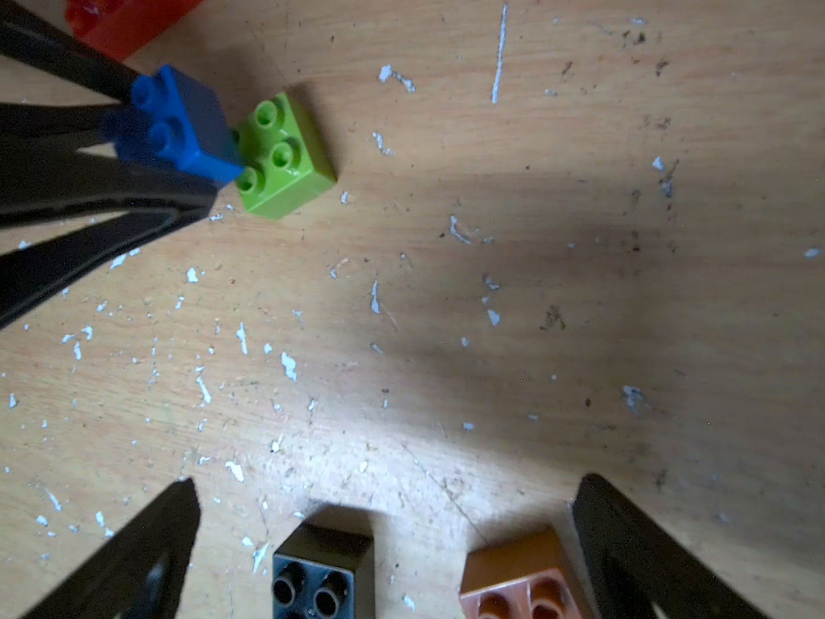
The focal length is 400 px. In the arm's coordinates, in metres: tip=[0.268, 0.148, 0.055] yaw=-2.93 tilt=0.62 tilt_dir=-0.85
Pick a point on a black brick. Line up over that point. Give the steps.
Black brick: pixel (324, 573)
Where the gripper would land: (421, 435)
Gap right in the image ≈ -0.029 m
Gap up in the image ≈ -0.041 m
Image right, in the arm's axes = (cos(yaw), sin(yaw)) = (cos(-2.93), sin(-2.93)) = (-0.978, -0.210)
Image up, in the arm's axes = (-sin(yaw), cos(yaw)) = (0.210, -0.978)
Move = gap right · image right + gap up · image up = -0.029 · (-0.978, -0.210) + (-0.041) · (0.210, -0.978) = (0.020, 0.046) m
New position = tip + move = (0.268, 0.148) + (0.020, 0.046) = (0.288, 0.194) m
Length of the move = √(0.020² + 0.046²) = 0.050 m
Lined up before the move (within 0.02 m)? 0.050 ≥ 0.02, so no
